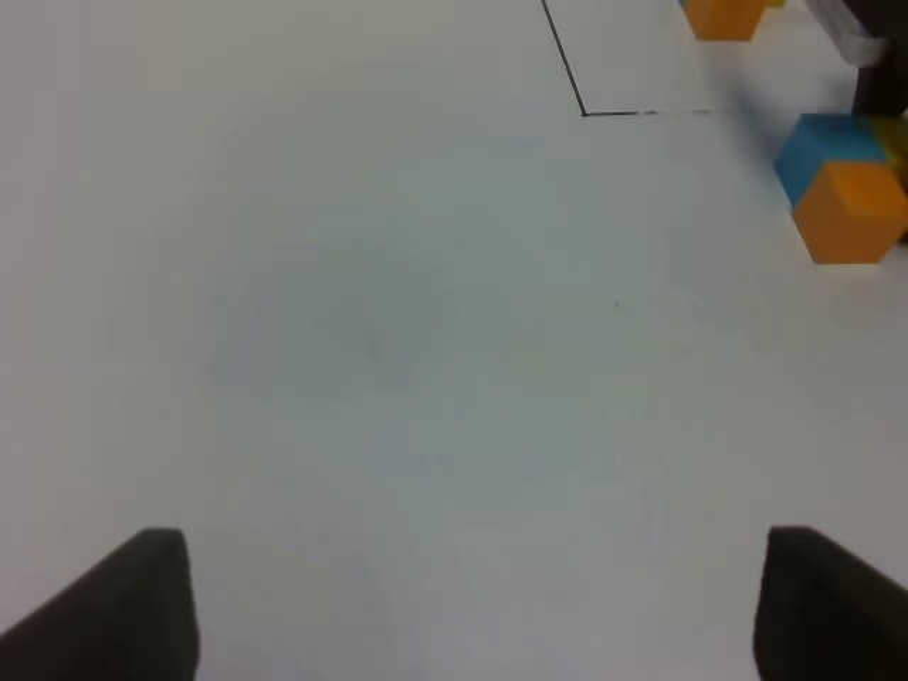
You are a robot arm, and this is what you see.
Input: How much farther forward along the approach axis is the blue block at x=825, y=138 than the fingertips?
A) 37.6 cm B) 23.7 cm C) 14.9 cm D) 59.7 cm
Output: A) 37.6 cm
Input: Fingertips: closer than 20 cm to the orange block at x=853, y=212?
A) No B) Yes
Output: A) No
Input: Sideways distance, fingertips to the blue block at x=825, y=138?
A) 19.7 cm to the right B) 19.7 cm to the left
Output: A) 19.7 cm to the right
